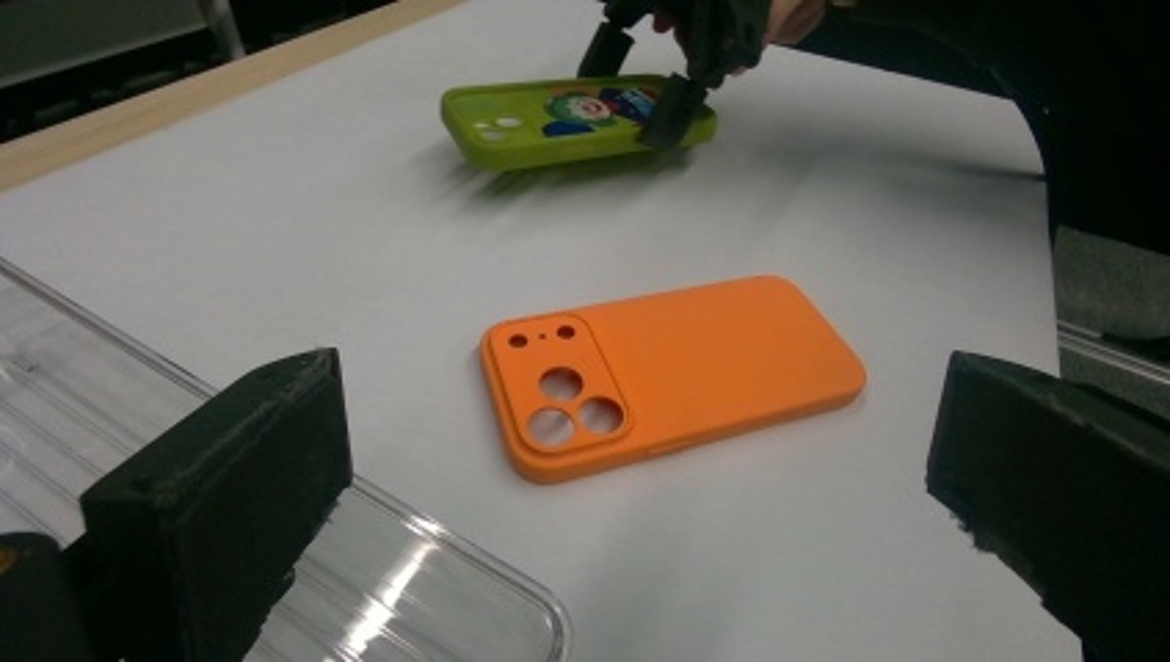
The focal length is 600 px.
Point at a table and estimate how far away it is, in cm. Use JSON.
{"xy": [277, 249], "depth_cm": 29.2}
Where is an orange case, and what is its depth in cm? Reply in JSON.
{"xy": [691, 365], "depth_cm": 24.5}
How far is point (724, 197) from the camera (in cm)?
35.8
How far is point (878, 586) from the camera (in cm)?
19.9
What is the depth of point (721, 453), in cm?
23.1
